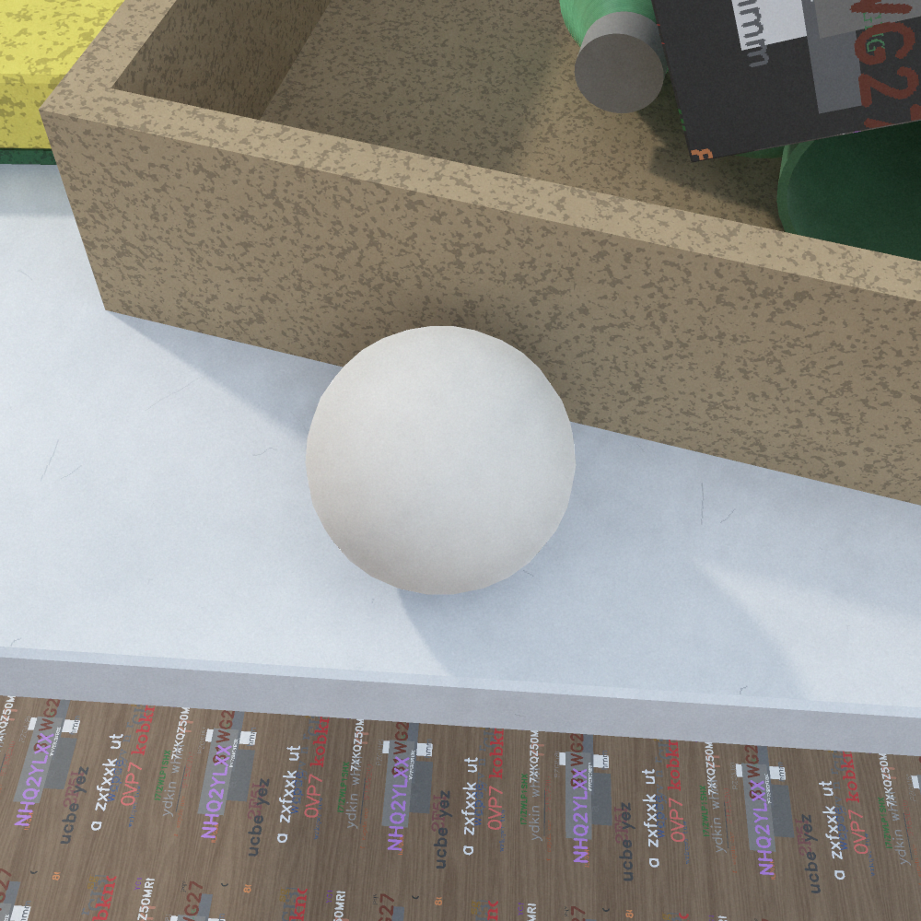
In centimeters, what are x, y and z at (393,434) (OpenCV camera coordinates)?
(-1.5, -0.6, 24.0)

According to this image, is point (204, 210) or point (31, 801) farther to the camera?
point (31, 801)

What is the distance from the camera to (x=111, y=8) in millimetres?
369

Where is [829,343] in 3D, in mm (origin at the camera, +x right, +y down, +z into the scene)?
(91, -29, 270)

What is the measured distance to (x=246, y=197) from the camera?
283mm

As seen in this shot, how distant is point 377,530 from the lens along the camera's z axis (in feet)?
0.805

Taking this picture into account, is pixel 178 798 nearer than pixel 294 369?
No

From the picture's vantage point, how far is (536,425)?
247mm

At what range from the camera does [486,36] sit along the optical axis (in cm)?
42.4

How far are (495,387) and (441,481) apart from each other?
0.99 inches

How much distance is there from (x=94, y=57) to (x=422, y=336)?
0.124 m

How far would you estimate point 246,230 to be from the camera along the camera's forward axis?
0.962 ft

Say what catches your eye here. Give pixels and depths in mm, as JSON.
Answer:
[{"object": "ball", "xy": [440, 460], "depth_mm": 238}]

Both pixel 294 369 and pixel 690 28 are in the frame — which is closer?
pixel 690 28

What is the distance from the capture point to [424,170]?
27.0cm

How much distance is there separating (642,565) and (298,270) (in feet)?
0.407

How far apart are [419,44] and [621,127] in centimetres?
8.7

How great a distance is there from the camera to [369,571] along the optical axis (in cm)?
26.0
